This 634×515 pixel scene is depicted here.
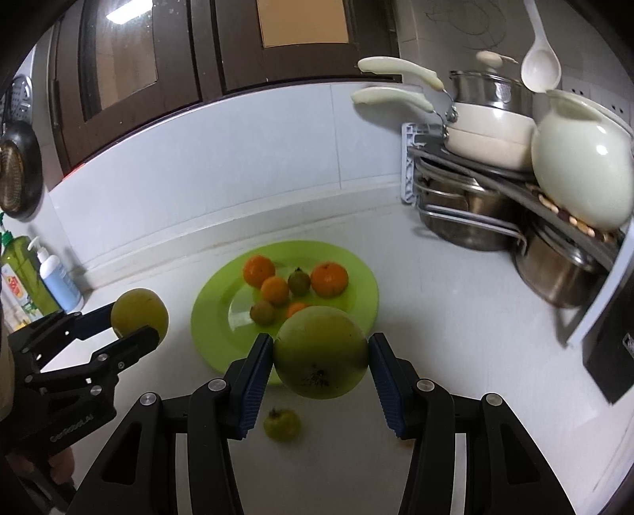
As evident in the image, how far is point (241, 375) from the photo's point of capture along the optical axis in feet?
0.275

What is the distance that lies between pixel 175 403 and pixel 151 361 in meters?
0.233

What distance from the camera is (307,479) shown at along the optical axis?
0.138 metres

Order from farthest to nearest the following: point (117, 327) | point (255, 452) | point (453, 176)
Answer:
point (453, 176), point (255, 452), point (117, 327)

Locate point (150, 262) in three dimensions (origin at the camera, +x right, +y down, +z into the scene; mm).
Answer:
(-327, -19, 389)

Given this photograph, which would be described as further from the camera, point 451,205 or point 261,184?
point 261,184

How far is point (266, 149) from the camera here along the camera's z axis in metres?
0.355

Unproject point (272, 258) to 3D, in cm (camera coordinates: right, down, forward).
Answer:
(-6.9, -2.1, 34.1)

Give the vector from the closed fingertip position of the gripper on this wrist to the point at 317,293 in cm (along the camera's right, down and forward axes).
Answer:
(-0.4, -1.3, 14.8)

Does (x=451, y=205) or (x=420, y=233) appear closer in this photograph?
(x=451, y=205)

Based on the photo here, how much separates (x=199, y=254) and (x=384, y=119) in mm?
417

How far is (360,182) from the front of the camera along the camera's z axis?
435 millimetres

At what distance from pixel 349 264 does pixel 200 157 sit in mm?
291

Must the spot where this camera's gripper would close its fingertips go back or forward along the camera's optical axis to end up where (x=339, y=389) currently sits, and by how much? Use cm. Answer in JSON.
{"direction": "back", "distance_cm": 1.8}

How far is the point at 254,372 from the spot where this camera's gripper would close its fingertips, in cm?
4.9

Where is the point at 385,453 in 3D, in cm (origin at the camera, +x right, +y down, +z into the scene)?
(5.1, 14.1, 14.7)

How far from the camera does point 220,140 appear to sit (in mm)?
324

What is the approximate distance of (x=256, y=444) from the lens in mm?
163

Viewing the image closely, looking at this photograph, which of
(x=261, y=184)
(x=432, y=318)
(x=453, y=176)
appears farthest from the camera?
(x=261, y=184)

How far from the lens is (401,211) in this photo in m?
0.443

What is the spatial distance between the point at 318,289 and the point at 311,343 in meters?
0.165

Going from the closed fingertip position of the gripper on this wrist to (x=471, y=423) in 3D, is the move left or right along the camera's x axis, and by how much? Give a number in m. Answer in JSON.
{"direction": "right", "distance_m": 0.051}

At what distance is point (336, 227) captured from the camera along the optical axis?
419mm

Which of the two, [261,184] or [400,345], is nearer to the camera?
[400,345]

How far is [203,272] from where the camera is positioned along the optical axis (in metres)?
0.362

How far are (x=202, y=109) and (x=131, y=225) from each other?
0.801 ft

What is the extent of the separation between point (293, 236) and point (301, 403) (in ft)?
0.921
